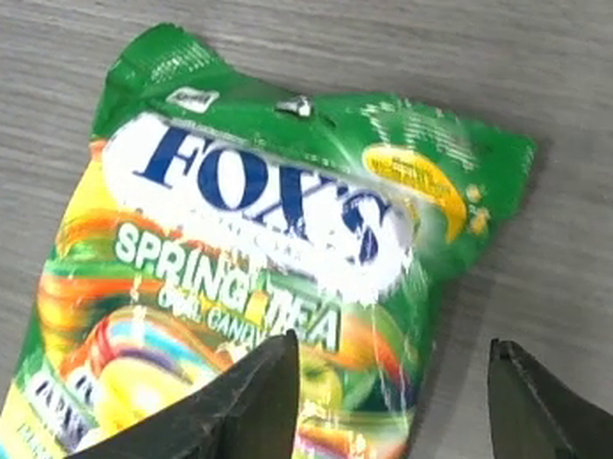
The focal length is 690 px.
Operator: Does the spot at pixel 237,251 lie beyond 3 in of the camera? Return a boolean.
Robot: true
Operator: Camera distance of the spot at pixel 7,122 (inches)?
Robot: approximately 10.4 in
Operator: Could you estimate how far the spot at pixel 590,375 is from the camera (inches)?
Robot: approximately 6.9 in
Operator: Compared with the spot at pixel 237,110, is the spot at pixel 221,385 closer to the camera? Return a boolean.
Robot: true
Operator: Let me know whether the spot at pixel 269,435 is farther from the camera than 2.9 in. Return a boolean.
Robot: true
Operator: How far away does the spot at pixel 567,249 sit from the point where this was shot (inches)?
Robot: approximately 7.0 in
